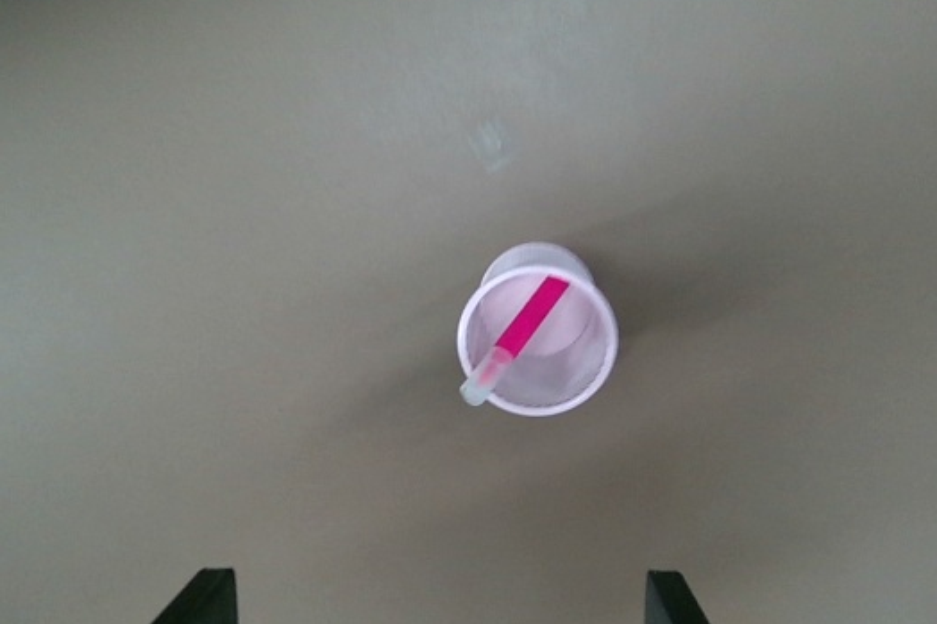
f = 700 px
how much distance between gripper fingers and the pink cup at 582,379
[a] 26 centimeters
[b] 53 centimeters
[a]
